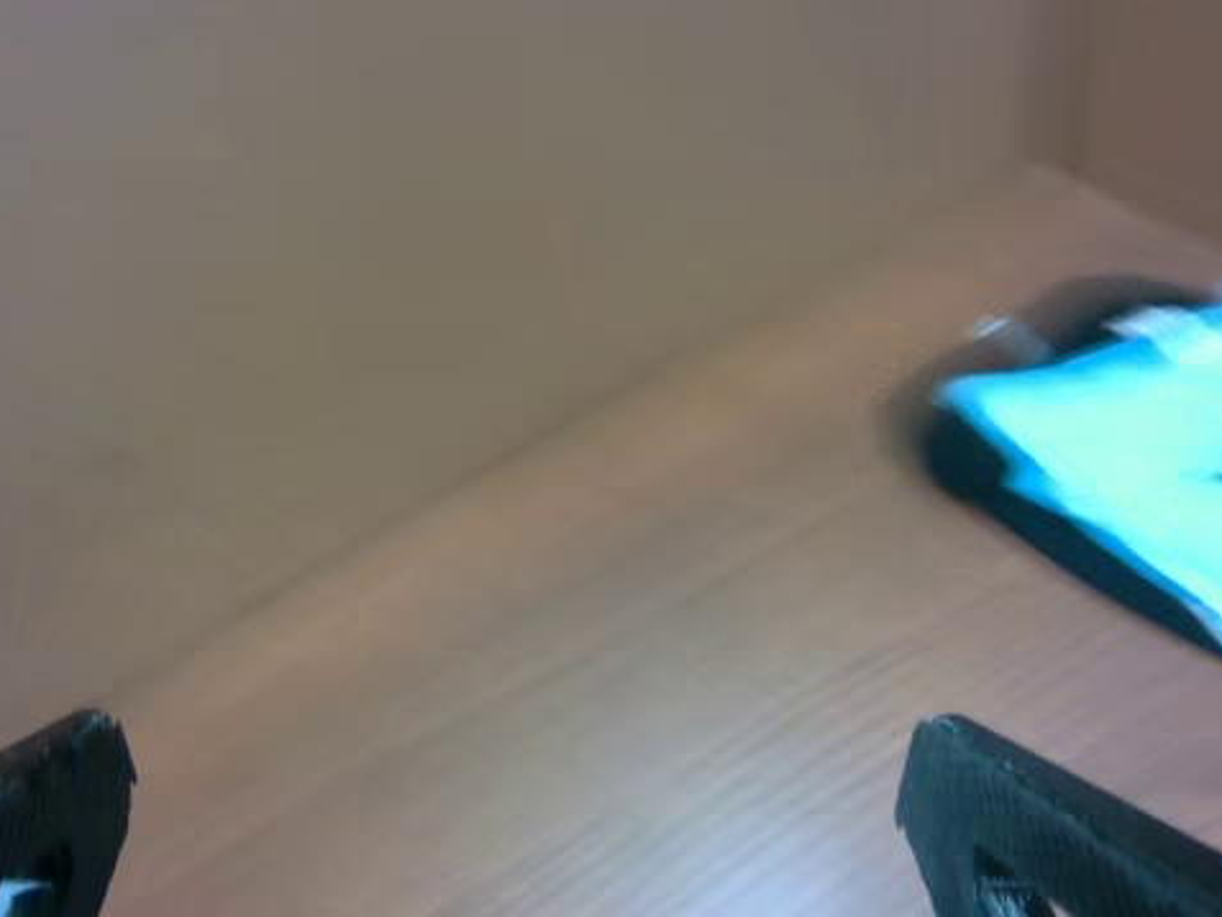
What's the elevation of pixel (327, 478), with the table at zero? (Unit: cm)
9.1 cm

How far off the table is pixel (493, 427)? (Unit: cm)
5.2 cm

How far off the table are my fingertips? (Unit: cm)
36.5 cm

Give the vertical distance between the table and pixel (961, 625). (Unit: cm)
0.0 cm

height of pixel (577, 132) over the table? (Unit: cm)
21.4 cm

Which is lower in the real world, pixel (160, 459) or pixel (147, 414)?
Pixel (160, 459)

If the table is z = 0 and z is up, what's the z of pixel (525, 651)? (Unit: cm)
0.0 cm

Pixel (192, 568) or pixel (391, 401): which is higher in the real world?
Pixel (391, 401)

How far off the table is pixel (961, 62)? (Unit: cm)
11.6 cm

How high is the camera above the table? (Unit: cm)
45.4 cm

